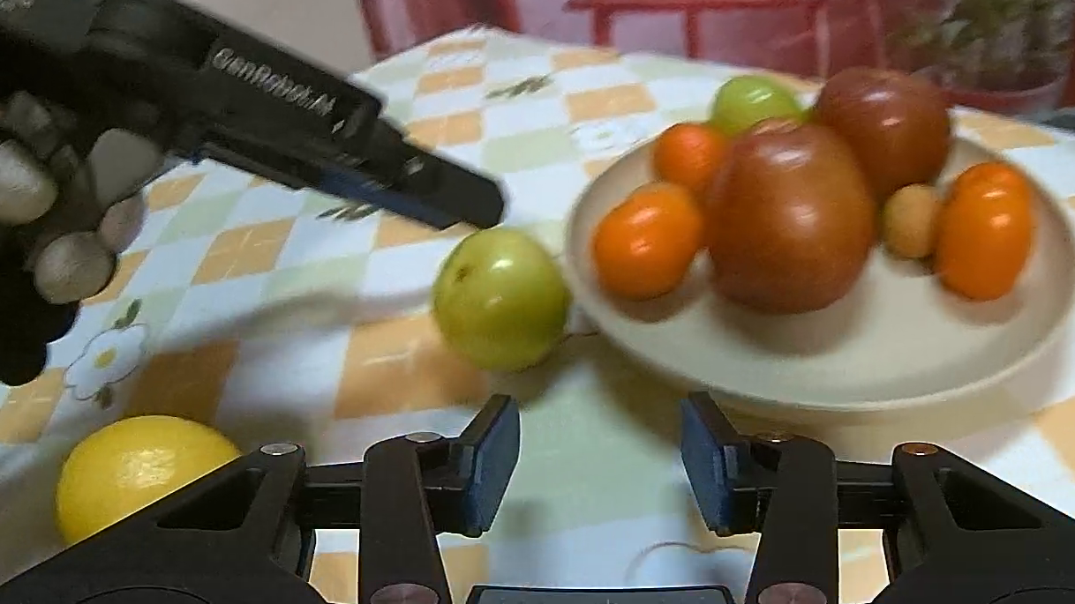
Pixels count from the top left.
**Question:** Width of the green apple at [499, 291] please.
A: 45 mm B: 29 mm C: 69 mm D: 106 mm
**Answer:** A: 45 mm

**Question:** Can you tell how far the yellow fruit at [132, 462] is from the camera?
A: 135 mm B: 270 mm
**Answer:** A: 135 mm

